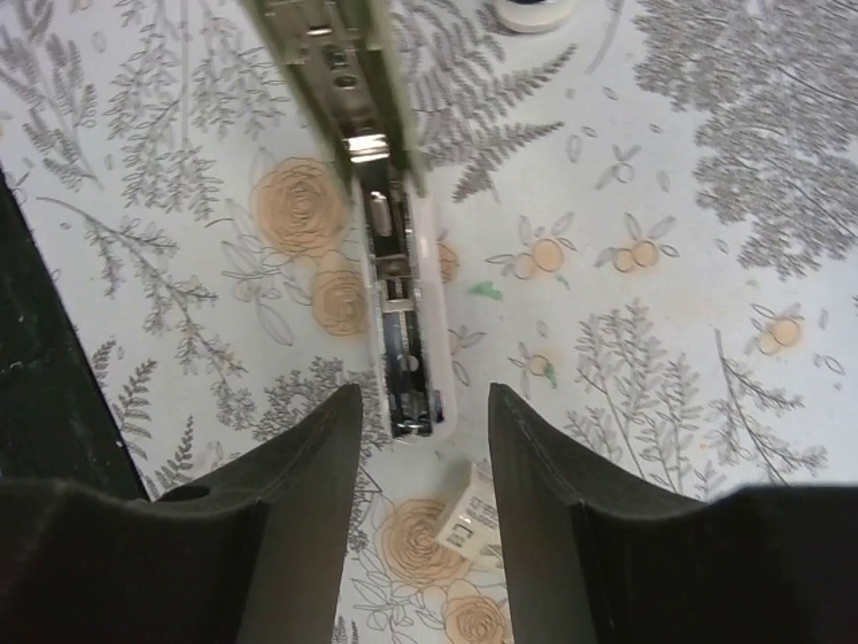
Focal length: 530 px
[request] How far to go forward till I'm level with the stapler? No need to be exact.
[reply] 4 cm
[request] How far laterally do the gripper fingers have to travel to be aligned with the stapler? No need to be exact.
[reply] left: 2 cm
